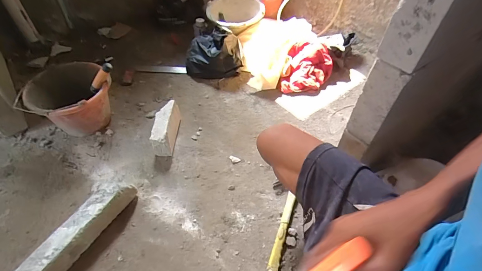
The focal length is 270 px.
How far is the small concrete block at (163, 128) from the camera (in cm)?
90.1
